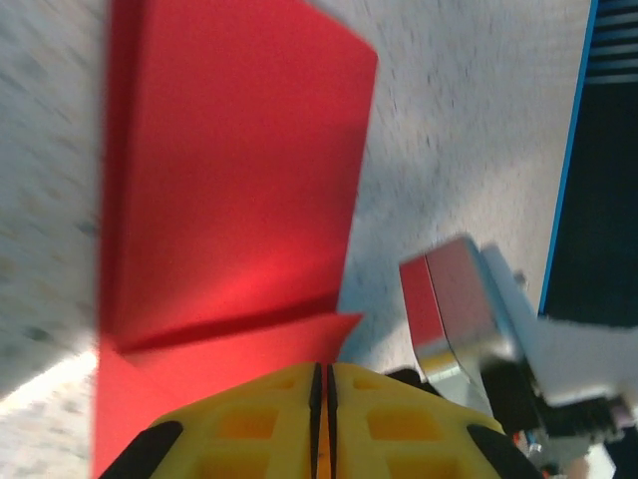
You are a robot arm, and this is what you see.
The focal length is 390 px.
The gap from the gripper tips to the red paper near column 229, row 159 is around 69 millimeters.
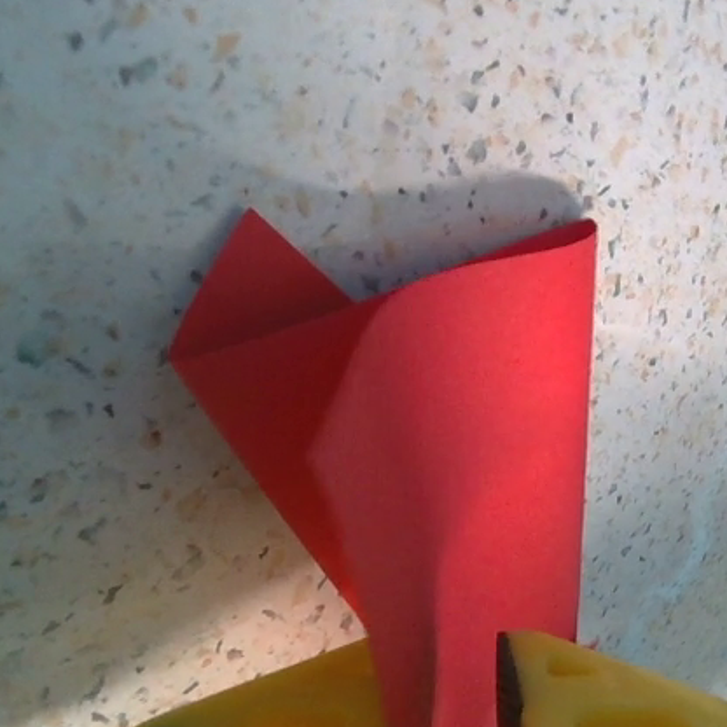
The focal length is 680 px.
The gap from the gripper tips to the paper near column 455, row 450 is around 34 millimeters.
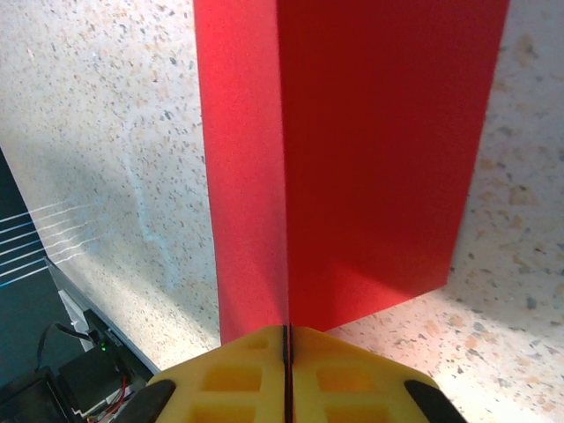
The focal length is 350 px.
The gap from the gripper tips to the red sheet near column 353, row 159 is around 53 millimeters.
